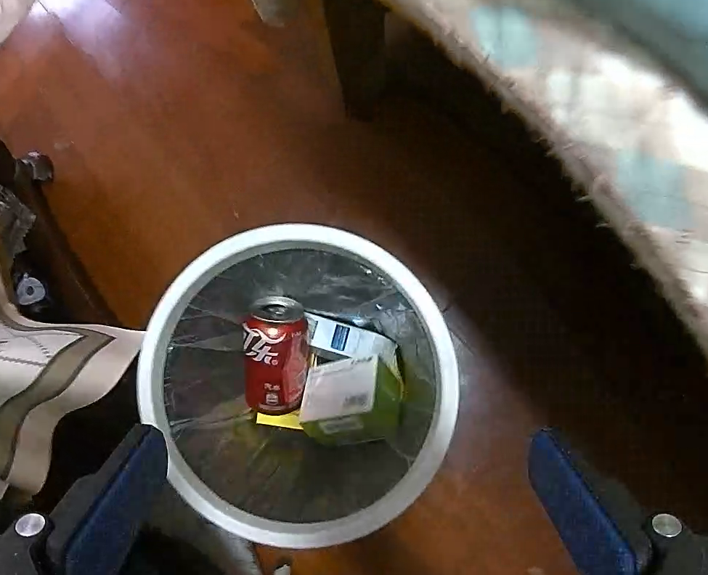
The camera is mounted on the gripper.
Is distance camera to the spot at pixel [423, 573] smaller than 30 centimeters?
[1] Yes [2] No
2

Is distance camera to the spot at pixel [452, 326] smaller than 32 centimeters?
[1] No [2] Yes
1

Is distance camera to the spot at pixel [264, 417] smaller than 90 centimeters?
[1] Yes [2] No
1

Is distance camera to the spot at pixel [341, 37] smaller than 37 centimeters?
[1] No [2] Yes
1

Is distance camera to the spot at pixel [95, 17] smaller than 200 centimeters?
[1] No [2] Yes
2

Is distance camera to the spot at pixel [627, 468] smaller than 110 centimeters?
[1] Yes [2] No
1

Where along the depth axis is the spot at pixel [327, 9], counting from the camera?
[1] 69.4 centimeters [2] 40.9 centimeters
2

